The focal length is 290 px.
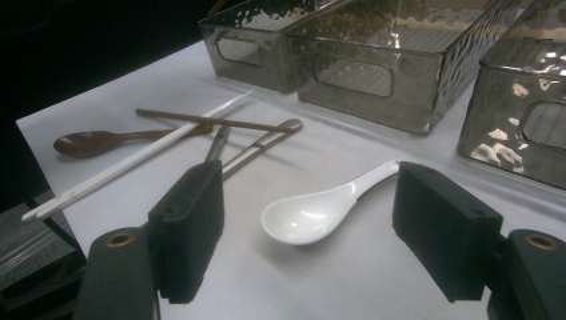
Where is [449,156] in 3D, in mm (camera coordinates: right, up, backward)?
(135, 3, -233)

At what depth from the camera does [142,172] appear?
0.940 feet

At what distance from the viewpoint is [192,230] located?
70 mm

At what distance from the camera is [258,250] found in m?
0.20

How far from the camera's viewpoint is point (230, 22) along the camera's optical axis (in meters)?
0.43

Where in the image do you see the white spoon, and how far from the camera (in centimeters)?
(321, 211), 20.0 centimeters

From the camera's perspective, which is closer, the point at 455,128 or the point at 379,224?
the point at 379,224

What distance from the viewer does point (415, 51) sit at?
212 millimetres

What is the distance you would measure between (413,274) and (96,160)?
0.32m

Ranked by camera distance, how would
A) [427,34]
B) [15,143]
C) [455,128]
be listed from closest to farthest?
[455,128], [427,34], [15,143]

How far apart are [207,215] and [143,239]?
0.067 feet

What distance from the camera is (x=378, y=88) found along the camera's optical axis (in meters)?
0.26

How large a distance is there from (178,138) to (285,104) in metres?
0.13

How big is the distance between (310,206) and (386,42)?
33.0cm

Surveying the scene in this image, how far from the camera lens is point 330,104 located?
0.31 meters

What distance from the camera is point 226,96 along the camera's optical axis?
380 millimetres

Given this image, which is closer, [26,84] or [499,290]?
[499,290]

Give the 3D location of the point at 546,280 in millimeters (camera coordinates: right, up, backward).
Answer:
(47, -22, -52)
